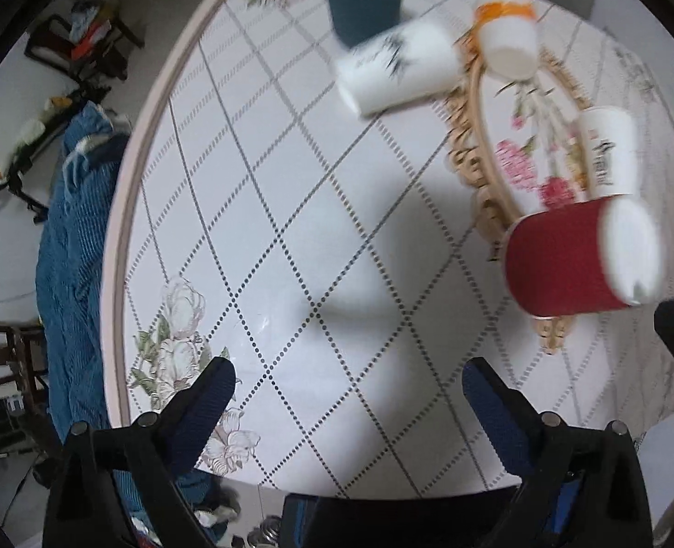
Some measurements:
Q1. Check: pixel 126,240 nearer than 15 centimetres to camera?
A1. No.

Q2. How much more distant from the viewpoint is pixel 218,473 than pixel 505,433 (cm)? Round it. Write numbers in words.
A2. Fourteen centimetres.

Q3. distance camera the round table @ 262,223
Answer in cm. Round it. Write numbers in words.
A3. Twenty-two centimetres.

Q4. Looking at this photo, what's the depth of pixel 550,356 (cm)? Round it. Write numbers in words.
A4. Seventeen centimetres.

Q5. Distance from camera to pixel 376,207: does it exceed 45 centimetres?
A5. No.

